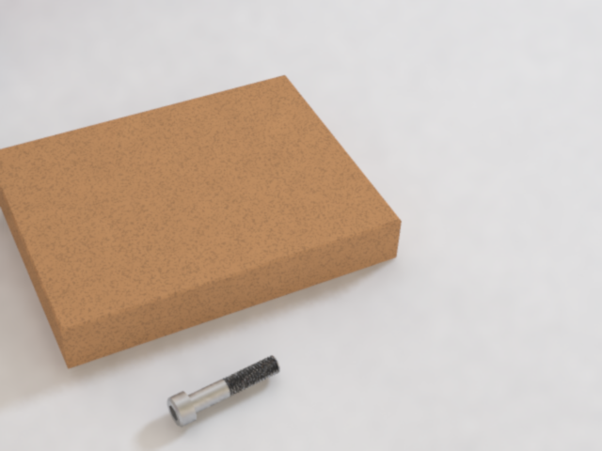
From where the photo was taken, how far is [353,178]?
476 millimetres

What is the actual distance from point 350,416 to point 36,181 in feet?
0.575

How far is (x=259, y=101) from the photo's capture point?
51.4 cm

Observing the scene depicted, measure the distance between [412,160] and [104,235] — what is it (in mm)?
164

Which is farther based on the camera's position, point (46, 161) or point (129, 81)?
point (129, 81)

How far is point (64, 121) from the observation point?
53.7 centimetres

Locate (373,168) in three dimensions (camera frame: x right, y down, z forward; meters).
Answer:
(0.036, -0.028, 0.519)

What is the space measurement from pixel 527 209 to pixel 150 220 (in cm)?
17.9

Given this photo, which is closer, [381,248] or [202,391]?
[202,391]

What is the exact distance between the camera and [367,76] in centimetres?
57.4

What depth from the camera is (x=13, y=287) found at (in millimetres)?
453

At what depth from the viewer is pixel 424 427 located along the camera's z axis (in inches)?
16.10

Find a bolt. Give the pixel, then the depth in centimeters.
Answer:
[219,391], 40.6 centimeters

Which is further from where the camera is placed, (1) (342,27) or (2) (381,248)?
(1) (342,27)

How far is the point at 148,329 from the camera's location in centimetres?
42.8

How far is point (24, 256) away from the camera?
0.450 meters

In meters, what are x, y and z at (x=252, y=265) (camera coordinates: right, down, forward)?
(-0.020, 0.017, 0.434)

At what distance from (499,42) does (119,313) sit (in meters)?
0.298
